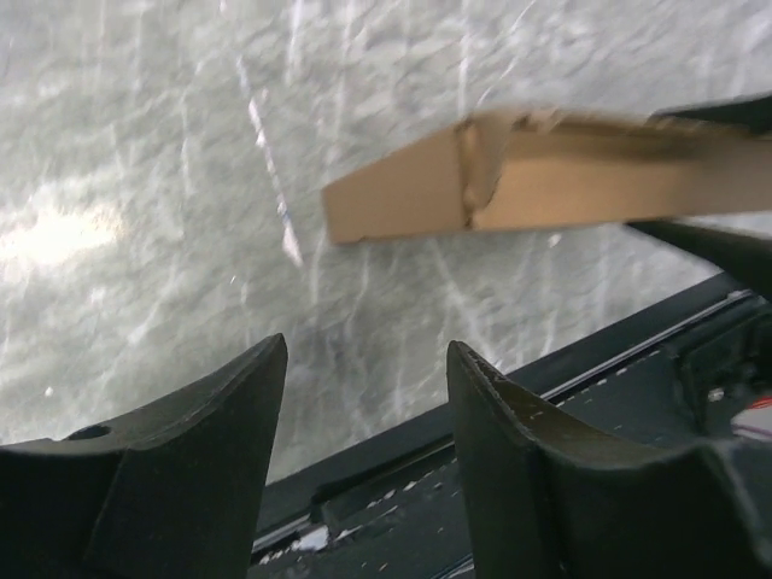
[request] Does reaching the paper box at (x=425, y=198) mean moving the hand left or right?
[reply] right
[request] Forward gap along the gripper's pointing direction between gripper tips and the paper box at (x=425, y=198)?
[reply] about 4.2 cm
